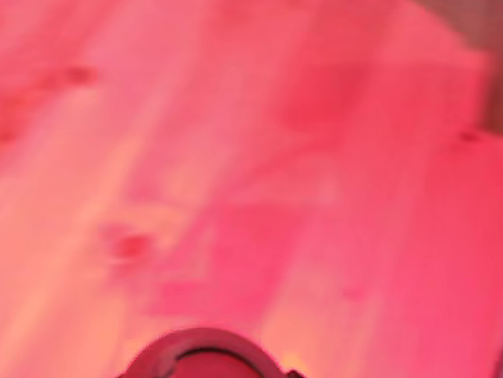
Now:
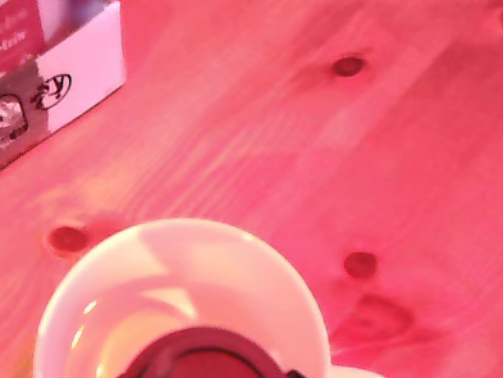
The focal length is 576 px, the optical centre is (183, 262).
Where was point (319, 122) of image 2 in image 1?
out of view
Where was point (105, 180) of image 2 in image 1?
out of view
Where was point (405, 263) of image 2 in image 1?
out of view
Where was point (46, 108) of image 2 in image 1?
out of view
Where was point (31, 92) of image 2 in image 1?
out of view
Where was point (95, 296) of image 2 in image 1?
out of view
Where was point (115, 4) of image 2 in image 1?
out of view
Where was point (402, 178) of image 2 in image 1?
out of view
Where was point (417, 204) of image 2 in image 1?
out of view
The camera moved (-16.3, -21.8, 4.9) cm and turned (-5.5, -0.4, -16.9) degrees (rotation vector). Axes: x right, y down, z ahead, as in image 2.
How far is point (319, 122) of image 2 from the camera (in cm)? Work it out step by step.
Same point in image 1: out of view, so can't triangulate
Estimated depth ≈ 28.2 cm
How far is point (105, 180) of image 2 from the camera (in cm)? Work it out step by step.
Same point in image 1: out of view, so can't triangulate
Estimated depth ≈ 26.2 cm
